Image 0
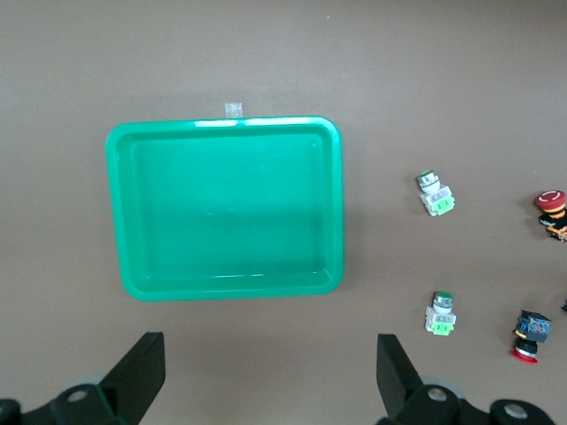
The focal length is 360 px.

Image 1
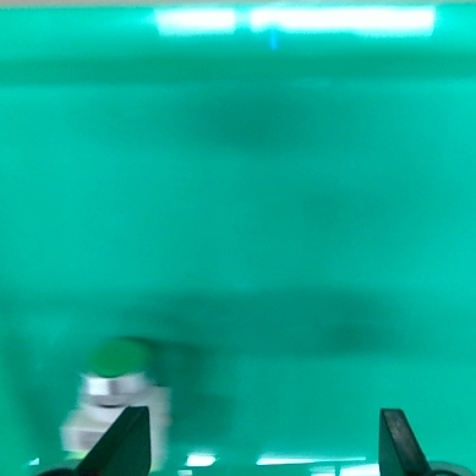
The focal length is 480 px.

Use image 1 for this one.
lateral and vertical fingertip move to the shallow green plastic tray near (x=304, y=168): right 14mm / up 91mm
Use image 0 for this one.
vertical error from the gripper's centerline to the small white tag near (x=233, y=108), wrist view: up 171mm
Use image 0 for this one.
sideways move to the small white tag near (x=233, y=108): left 80mm
